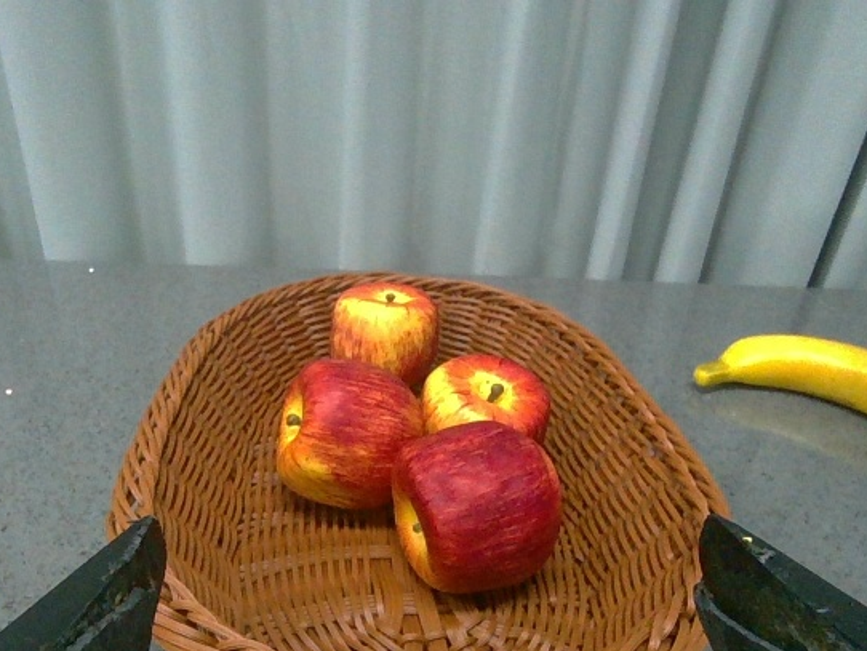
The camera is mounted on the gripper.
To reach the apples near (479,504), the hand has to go right.
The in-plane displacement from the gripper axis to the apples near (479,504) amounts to 3.3 cm to the right and 8.3 cm down.
